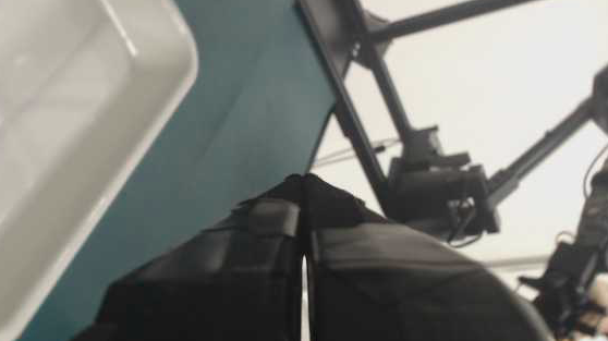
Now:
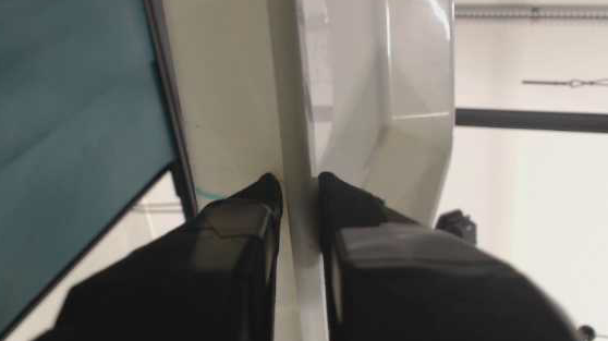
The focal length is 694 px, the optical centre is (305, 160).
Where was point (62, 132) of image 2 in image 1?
[246, 91]
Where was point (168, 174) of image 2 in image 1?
[333, 118]
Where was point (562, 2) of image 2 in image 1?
out of view
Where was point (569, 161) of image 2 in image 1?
out of view
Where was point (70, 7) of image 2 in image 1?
out of view
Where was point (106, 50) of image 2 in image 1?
[256, 2]
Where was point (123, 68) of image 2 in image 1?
[273, 17]
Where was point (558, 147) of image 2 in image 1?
out of view
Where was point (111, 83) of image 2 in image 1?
[268, 34]
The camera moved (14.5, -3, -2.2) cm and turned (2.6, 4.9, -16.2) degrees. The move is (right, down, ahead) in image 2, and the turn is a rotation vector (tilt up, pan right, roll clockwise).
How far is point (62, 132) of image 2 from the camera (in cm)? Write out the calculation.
Match in image 1: (246, 91)
Lens distortion: small
With the camera's turn undone = (246, 91) rotated by (-2.6, -4.9, 16.2) degrees = (204, 100)
Disparity in x = 204 − 62 = 142 px
Pixels from centre = 204 − 305 = -101 px
Depth = (focal length × move right − pixels from centre × move ahead) / disparity = (694 × 14.5 − (-101) × (-2.2)) / 142 = (10063 − 222.2) / 142 = 9840.8 / 142 = 69.3 cm
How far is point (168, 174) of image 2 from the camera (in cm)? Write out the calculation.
Match in image 1: (333, 118)
Lens distortion: small
With the camera's turn undone = (333, 118) rotated by (-2.6, -4.9, 16.2) degrees = (281, 150)
Disparity in x = 281 − 168 = 113 px
Pixels from centre = 281 − 305 = -24 px
Depth = (focal length × move right − pixels from centre × move ahead) / disparity = (694 × 14.5 − (-24) × (-2.2)) / 113 = (10063 − 52.8) / 113 = 10010.2 / 113 = 88.6 cm
